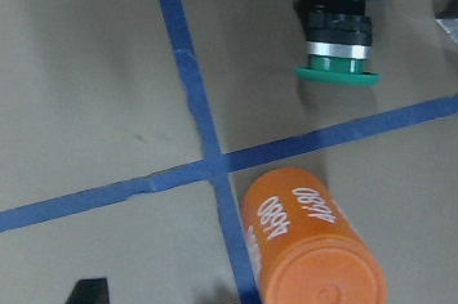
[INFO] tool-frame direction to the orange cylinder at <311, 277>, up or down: down
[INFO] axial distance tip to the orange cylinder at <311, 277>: 5.6 cm
